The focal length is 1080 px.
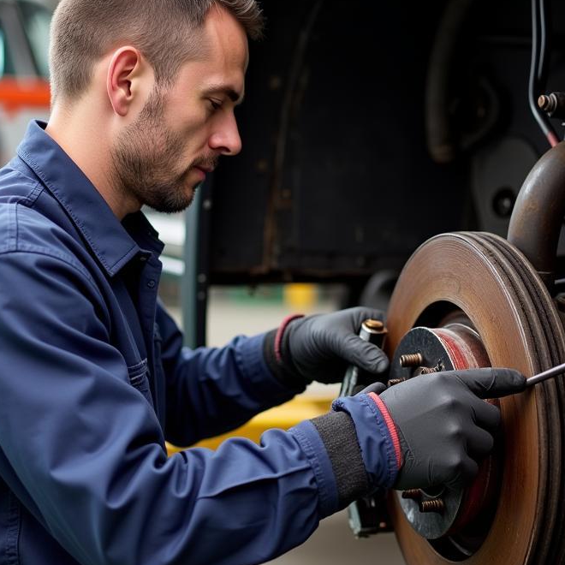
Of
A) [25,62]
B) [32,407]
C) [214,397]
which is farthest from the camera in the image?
[25,62]

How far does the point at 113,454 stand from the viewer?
3.39 ft

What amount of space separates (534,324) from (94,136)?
1.87 feet

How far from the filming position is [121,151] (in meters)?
1.31

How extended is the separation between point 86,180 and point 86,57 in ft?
0.51

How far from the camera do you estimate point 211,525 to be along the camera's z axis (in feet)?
3.50

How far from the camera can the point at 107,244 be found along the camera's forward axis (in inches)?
50.7

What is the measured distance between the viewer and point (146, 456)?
3.51ft

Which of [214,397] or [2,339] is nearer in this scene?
[2,339]

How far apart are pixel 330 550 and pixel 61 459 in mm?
1835

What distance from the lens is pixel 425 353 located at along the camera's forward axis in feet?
4.34

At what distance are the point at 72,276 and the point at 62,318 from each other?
0.21 feet

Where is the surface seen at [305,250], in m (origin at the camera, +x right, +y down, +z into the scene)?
(0.04, -0.06, 2.04)

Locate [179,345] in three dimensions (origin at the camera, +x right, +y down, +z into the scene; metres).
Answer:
(-0.17, 0.10, 1.76)

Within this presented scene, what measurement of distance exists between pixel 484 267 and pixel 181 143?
392 mm

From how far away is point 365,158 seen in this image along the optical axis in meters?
2.05

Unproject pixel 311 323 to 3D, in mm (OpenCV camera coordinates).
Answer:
(44, 63, 1661)

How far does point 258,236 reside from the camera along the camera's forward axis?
1950 millimetres

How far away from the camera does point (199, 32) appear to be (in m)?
1.29

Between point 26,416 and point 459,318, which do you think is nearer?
point 26,416

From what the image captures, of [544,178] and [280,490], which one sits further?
[544,178]

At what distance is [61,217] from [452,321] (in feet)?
1.68

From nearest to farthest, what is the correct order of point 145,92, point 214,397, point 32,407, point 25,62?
point 32,407 < point 145,92 < point 214,397 < point 25,62
